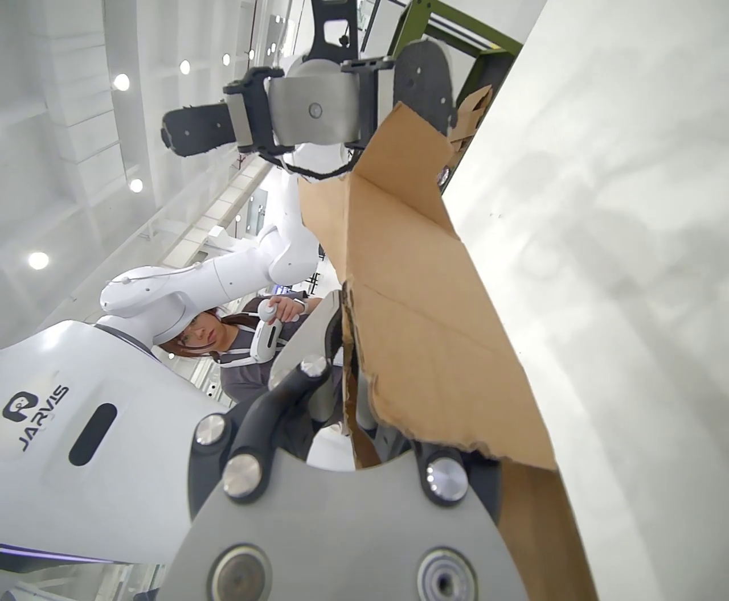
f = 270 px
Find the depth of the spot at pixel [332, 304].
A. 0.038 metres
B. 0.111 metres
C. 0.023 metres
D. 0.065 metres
B
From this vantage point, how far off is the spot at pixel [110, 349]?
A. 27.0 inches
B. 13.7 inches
B
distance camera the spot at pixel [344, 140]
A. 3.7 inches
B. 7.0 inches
B
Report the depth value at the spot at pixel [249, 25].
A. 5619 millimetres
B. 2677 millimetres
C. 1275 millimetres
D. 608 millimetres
A
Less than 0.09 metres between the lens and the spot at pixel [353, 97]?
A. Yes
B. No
B
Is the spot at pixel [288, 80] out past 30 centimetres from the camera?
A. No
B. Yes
A
